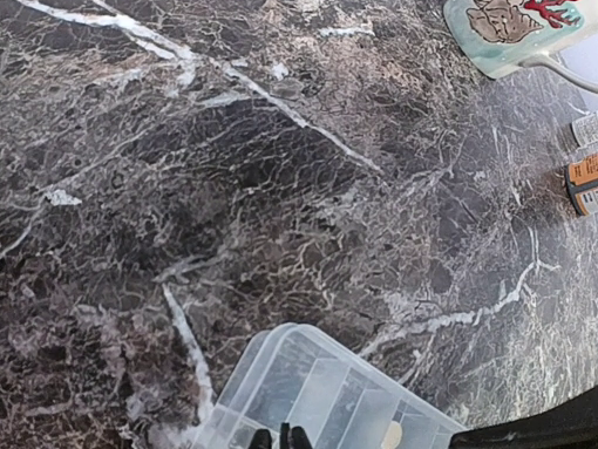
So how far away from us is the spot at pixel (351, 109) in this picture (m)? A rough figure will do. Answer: 0.18
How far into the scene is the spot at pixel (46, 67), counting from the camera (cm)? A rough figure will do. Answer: 11
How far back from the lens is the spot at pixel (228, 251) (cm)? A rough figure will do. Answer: 13
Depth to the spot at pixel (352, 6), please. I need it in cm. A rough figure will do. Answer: 20
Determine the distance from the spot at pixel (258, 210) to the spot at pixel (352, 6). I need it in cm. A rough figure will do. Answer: 14
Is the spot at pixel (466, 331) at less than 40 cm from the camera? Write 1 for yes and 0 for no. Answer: 1
